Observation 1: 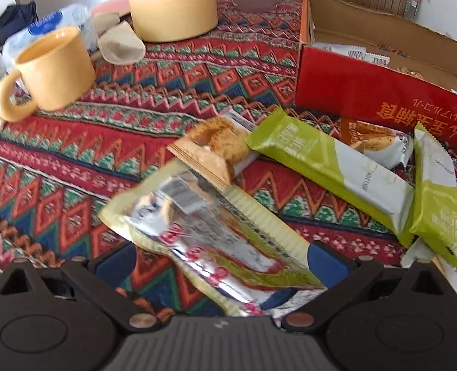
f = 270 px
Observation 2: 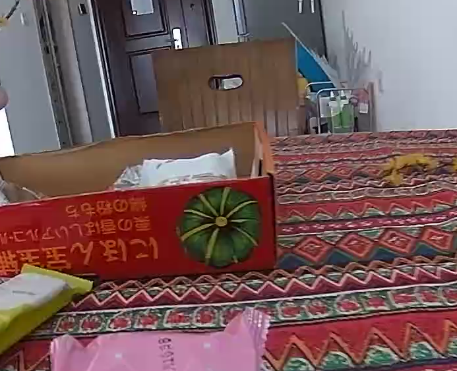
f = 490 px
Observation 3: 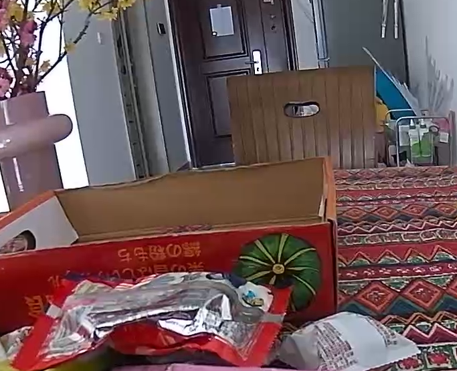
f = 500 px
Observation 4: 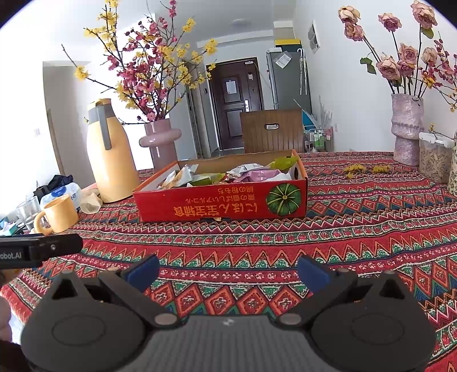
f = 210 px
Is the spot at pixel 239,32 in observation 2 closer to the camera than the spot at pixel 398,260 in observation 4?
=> no
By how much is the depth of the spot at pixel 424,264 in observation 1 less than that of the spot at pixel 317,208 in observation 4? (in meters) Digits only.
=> 0.292
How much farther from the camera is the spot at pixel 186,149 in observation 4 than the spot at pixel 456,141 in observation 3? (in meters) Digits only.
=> 1.296
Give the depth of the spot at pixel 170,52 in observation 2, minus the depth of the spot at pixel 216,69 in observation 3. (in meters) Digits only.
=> -3.579
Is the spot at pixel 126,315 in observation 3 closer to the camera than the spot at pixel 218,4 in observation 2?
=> yes
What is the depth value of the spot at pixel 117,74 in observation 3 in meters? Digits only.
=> 3.626
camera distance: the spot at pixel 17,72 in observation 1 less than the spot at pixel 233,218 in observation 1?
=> no
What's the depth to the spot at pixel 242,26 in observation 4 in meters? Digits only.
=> 2.967
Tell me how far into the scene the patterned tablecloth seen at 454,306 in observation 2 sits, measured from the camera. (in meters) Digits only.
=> 0.277
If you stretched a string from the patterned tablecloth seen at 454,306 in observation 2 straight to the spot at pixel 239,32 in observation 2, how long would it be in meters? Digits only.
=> 3.086
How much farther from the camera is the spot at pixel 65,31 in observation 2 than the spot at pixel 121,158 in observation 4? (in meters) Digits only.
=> 3.261
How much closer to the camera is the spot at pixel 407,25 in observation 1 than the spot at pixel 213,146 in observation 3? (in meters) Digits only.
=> 4.751
